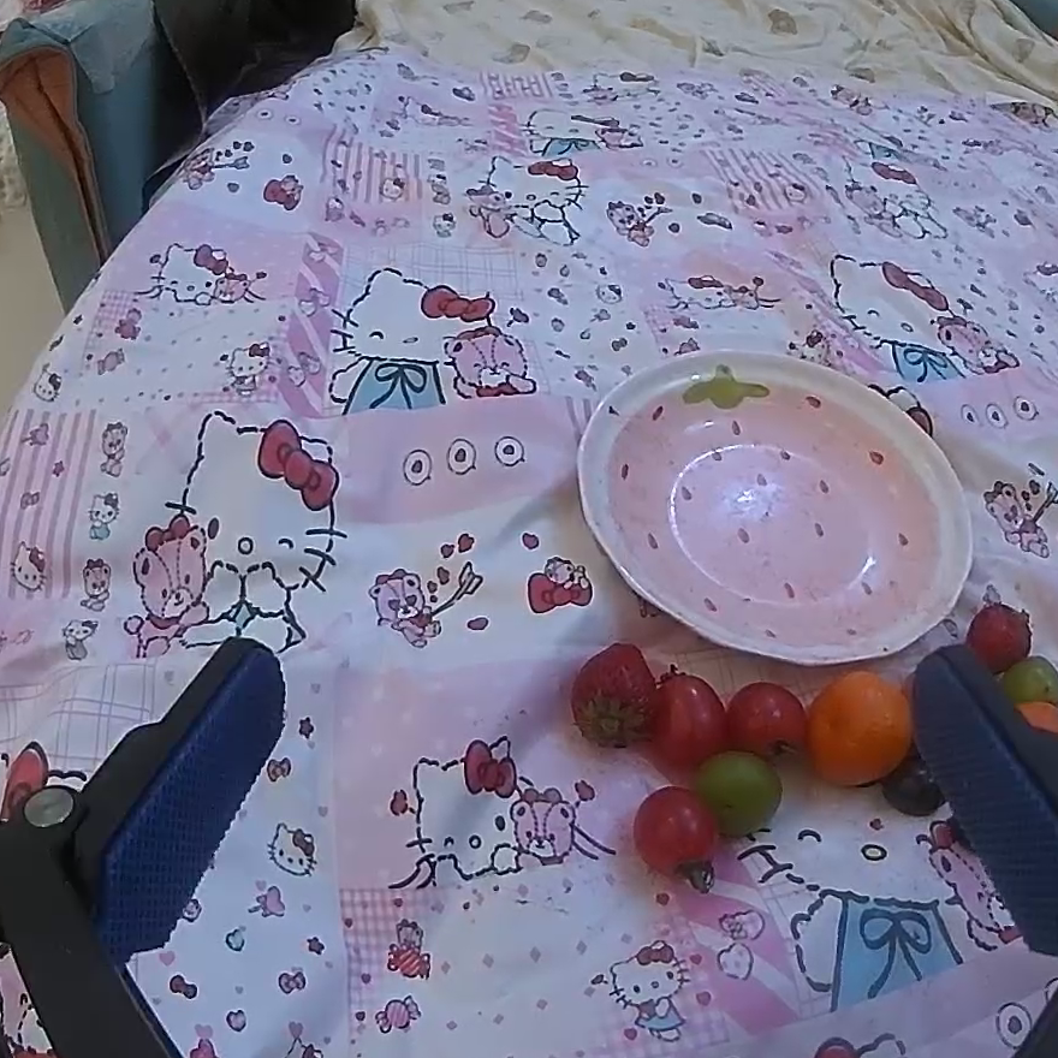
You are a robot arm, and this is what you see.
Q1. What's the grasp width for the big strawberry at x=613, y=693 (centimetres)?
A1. ~3.0 cm

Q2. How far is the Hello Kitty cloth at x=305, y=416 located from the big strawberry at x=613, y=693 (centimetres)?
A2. ~20.3 cm

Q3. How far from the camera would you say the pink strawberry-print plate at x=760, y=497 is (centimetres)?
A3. ~37.0 cm

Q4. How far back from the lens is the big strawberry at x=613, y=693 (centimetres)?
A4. ~25.4 cm

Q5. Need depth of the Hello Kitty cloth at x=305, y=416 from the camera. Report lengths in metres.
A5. ~0.347 m

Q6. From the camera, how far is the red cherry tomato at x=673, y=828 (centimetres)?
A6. ~21.9 cm

